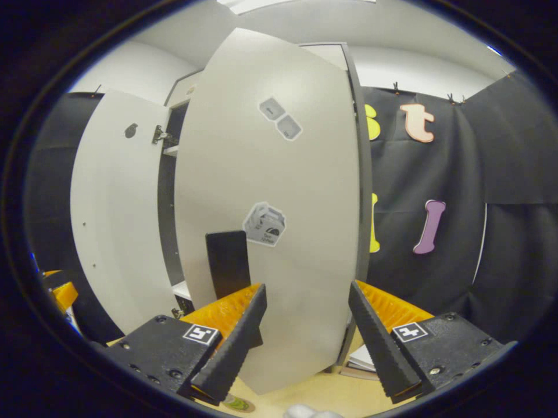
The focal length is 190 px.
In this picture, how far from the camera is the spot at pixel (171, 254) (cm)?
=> 47.3 centimetres
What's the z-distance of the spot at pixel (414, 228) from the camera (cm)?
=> 68.2 centimetres
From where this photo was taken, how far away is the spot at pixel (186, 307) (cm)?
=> 48.5 centimetres
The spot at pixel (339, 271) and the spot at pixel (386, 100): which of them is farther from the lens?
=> the spot at pixel (386, 100)
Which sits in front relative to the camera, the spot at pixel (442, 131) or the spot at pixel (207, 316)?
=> the spot at pixel (207, 316)
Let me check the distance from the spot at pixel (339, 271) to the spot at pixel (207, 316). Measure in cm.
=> 23.5 centimetres
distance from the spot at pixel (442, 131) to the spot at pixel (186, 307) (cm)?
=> 141.8 centimetres
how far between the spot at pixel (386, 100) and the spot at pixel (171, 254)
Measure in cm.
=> 122.4 centimetres
